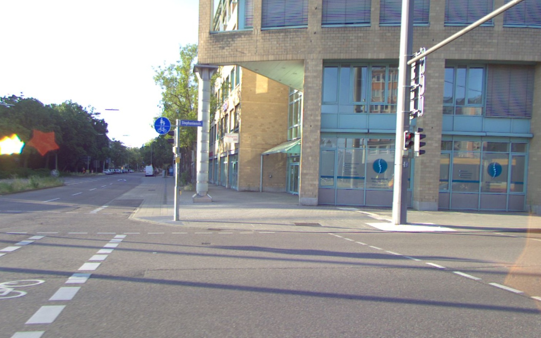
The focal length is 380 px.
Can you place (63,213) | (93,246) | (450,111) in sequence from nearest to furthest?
(93,246) → (63,213) → (450,111)

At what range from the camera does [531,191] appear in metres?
19.8

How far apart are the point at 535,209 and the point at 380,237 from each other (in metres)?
12.2

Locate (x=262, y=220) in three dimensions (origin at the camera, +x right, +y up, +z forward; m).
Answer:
(-0.31, -1.74, 13.38)

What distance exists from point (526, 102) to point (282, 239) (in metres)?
16.1

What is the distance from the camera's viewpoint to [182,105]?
94.2 ft

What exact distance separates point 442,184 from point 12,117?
59543 millimetres

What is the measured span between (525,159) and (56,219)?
20.8 metres

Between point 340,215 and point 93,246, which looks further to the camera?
point 340,215

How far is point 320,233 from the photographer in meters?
11.3

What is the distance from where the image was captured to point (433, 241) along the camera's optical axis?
33.5 feet

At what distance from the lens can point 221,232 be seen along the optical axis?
1049cm

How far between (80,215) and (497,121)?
19032 millimetres

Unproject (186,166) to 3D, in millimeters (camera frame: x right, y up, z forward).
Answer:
(-10692, 288, 47521)

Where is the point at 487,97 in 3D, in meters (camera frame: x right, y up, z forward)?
(10.17, 3.22, 19.50)

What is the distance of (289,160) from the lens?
30520 mm

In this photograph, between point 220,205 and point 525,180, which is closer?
point 220,205

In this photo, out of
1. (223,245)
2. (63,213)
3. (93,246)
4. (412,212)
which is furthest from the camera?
(412,212)

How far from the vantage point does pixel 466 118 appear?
19.5 meters

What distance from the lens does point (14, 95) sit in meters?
58.3

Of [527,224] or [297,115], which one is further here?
[297,115]

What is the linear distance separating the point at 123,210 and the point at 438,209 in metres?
13.9

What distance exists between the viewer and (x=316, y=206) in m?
17.8
